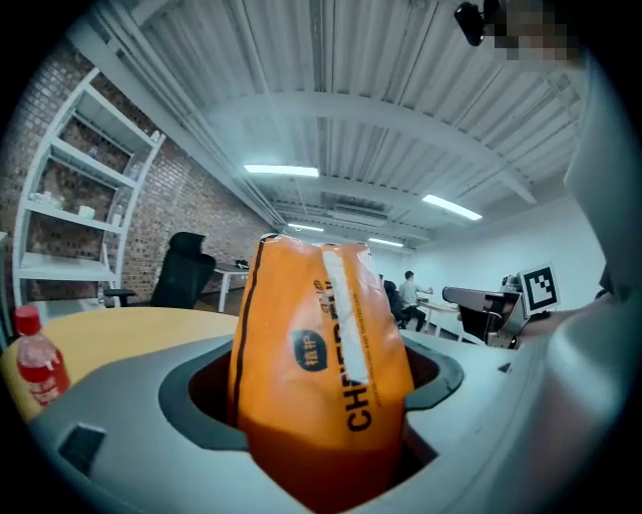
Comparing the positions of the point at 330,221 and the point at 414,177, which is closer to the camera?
the point at 414,177

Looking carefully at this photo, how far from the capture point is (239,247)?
12.583 ft

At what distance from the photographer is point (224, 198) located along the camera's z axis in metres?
2.838

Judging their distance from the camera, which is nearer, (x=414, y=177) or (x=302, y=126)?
(x=302, y=126)

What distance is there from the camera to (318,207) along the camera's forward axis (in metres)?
4.547

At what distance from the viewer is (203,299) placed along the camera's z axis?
2484mm

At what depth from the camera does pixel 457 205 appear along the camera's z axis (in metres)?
1.767

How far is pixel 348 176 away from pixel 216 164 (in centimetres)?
258.0

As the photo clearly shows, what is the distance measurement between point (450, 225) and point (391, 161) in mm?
3012

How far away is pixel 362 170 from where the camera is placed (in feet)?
8.232

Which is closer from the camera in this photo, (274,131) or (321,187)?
(274,131)

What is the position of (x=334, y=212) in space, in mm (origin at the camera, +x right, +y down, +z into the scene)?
(365, -1174, 3884)

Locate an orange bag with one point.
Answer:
[321, 352]

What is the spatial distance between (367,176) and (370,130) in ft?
3.493

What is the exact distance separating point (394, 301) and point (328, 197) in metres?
2.925

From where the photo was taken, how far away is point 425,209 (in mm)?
2789

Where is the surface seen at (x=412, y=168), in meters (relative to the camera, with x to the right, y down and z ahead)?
(1.531, -1.481, 2.096)

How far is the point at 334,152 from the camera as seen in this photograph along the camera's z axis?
2.196 m
